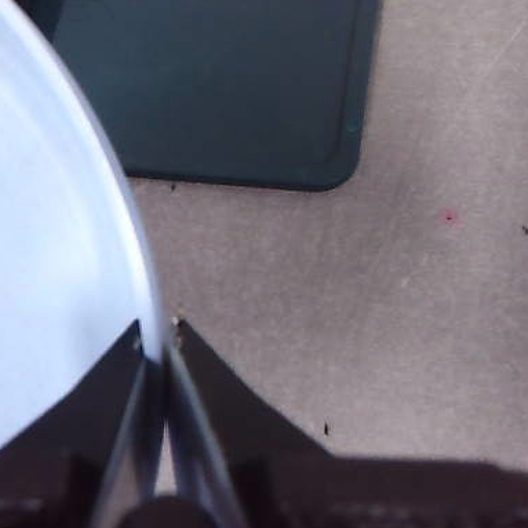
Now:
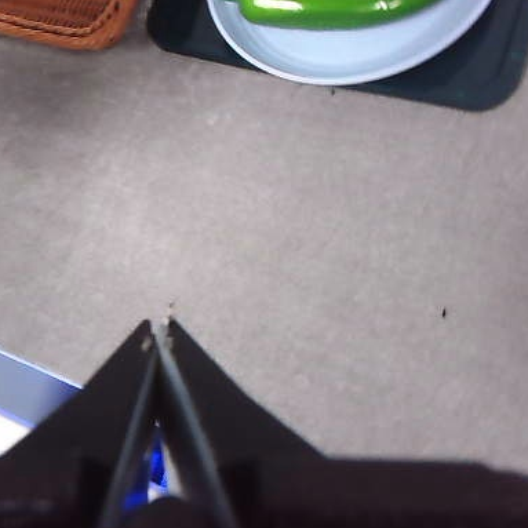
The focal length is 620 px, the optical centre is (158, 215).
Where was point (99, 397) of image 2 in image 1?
on the gripper
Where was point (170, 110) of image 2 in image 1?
hidden
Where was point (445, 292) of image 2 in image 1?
[324, 404]
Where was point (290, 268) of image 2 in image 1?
hidden
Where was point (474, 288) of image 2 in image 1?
[354, 394]
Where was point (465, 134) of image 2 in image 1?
[315, 217]
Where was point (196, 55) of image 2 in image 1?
hidden
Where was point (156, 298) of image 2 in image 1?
out of view
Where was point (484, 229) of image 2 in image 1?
[352, 322]
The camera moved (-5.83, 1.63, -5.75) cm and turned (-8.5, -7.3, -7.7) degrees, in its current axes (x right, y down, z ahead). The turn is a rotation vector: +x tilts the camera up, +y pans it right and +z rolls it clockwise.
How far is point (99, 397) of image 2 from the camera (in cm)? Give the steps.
Same point in image 1: it moves with the camera, so can't triangulate
Depth ≈ 9.4 cm
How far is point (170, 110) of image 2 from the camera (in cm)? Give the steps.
Same point in image 1: hidden, so can't triangulate
Depth ≈ 47.4 cm
